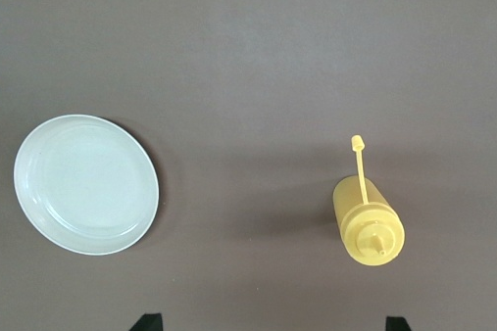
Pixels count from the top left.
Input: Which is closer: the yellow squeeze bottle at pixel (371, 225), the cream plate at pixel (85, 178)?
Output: yellow squeeze bottle
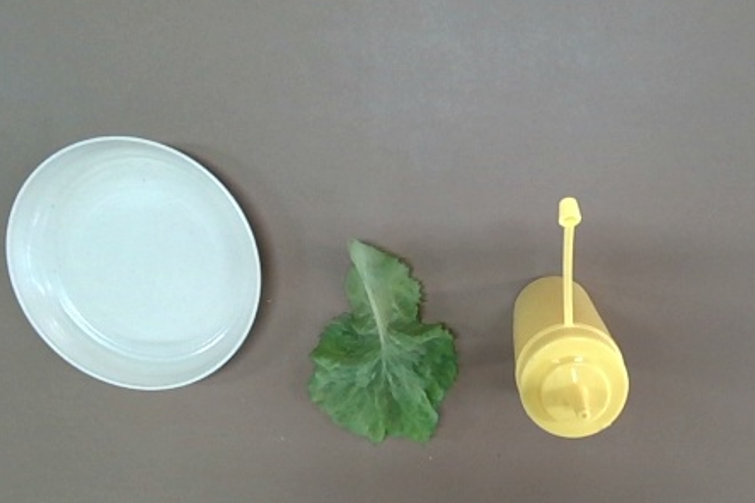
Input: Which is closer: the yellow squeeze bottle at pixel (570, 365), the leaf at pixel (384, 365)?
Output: yellow squeeze bottle
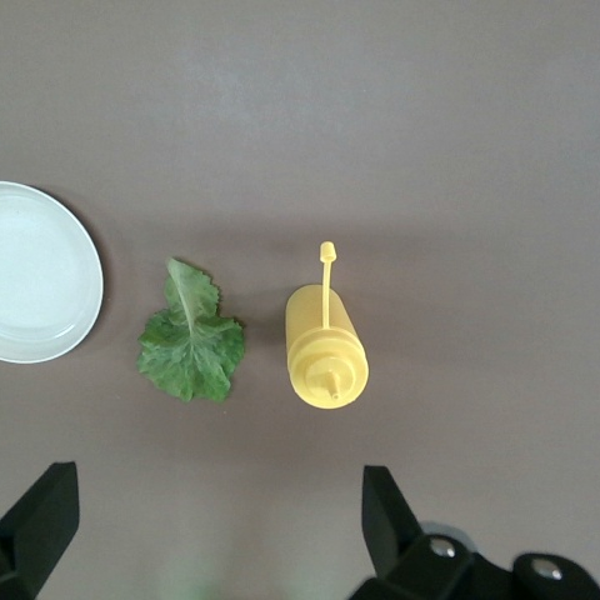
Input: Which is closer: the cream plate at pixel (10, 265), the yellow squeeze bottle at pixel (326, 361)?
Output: yellow squeeze bottle
